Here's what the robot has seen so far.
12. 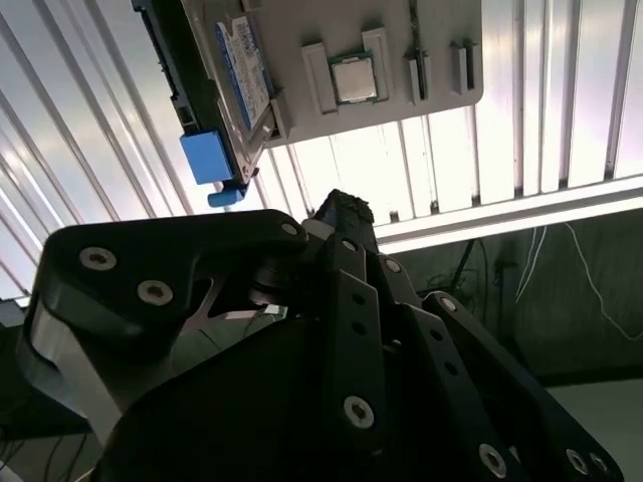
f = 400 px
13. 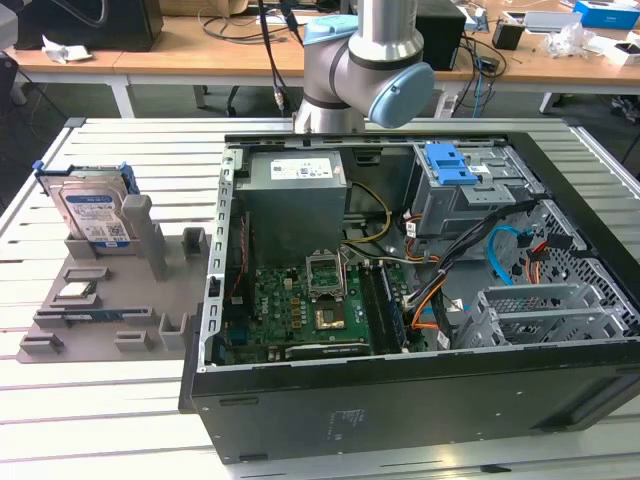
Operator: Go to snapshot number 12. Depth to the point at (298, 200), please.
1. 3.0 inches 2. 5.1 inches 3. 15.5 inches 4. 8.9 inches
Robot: 3.
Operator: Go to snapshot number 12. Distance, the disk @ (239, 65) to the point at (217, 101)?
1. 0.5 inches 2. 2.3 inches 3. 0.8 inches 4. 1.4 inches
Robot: 2.
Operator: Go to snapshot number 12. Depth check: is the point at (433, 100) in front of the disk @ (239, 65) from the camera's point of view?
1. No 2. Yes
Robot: 1.
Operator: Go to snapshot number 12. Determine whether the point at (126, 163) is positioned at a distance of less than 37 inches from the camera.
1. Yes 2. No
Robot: 1.
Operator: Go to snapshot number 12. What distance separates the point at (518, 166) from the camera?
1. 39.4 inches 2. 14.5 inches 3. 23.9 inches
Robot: 2.
